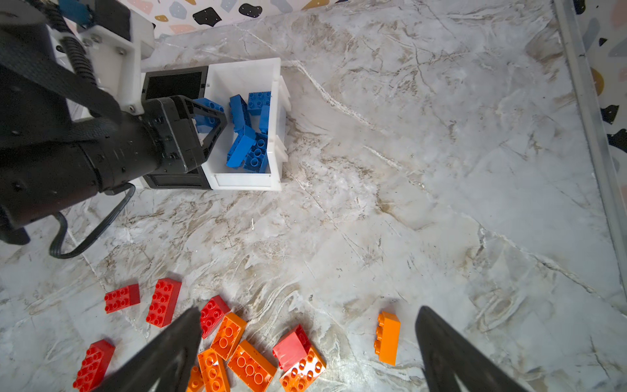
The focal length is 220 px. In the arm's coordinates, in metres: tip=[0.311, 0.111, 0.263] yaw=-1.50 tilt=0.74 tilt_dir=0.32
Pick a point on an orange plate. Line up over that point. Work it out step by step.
Orange plate: pixel (299, 377)
Where the gripper would land: (342, 271)
Error right in the image ≈ -0.063 m
Error up in the image ≈ -0.132 m
Image right, in the arm's axes = (cos(yaw), sin(yaw)) = (cos(-1.50), sin(-1.50)) = (0.071, -0.997)
Image up, in the arm's axes = (-sin(yaw), cos(yaw)) = (0.997, 0.071)
Move = error right · image right + error up · image up = -0.063 · (0.071, -0.997) + (-0.132) · (0.997, 0.071) = (-0.136, 0.053) m
Target = tip + move = (0.311, 0.111) + (-0.136, 0.053) = (0.175, 0.164) m
Distance to move = √((-0.136)² + 0.053²) = 0.146 m
Lined up before the move (within 0.02 m)? 0.146 ≥ 0.02, so no
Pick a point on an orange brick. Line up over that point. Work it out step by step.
Orange brick: pixel (249, 365)
Where the gripper would land: (342, 271)
Error right in the image ≈ -0.134 m
Error up in the image ≈ -0.119 m
Image right, in the arm's axes = (cos(yaw), sin(yaw)) = (cos(-1.50), sin(-1.50)) = (0.071, -0.997)
Image up, in the arm's axes = (-sin(yaw), cos(yaw)) = (0.997, 0.071)
Move = error right · image right + error up · image up = -0.134 · (0.071, -0.997) + (-0.119) · (0.997, 0.071) = (-0.128, 0.125) m
Target = tip + move = (0.311, 0.111) + (-0.128, 0.125) = (0.183, 0.236) m
Distance to move = √((-0.128)² + 0.125²) = 0.179 m
Lined up before the move (within 0.02 m)? 0.179 ≥ 0.02, so no
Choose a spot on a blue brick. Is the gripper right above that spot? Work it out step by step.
Blue brick: pixel (258, 98)
Where the gripper would land: (342, 271)
Error right in the image ≈ -0.134 m
Error up in the image ≈ 0.272 m
Image right, in the arm's axes = (cos(yaw), sin(yaw)) = (cos(-1.50), sin(-1.50)) = (0.071, -0.997)
Image up, in the arm's axes = (-sin(yaw), cos(yaw)) = (0.997, 0.071)
Move = error right · image right + error up · image up = -0.134 · (0.071, -0.997) + 0.272 · (0.997, 0.071) = (0.262, 0.153) m
Target = tip + move = (0.311, 0.111) + (0.262, 0.153) = (0.573, 0.264) m
Distance to move = √(0.262² + 0.153²) = 0.303 m
Lined up (within 0.02 m)? 0.303 ≥ 0.02, so no
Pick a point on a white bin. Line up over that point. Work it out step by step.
White bin: pixel (240, 78)
Where the gripper would land: (342, 271)
Error right in the image ≈ -0.150 m
Error up in the image ≈ 0.286 m
Image right, in the arm's axes = (cos(yaw), sin(yaw)) = (cos(-1.50), sin(-1.50)) = (0.071, -0.997)
Image up, in the arm's axes = (-sin(yaw), cos(yaw)) = (0.997, 0.071)
Move = error right · image right + error up · image up = -0.150 · (0.071, -0.997) + 0.286 · (0.997, 0.071) = (0.274, 0.170) m
Target = tip + move = (0.311, 0.111) + (0.274, 0.170) = (0.585, 0.281) m
Distance to move = √(0.274² + 0.170²) = 0.322 m
Lined up before the move (within 0.02 m)? 0.322 ≥ 0.02, so no
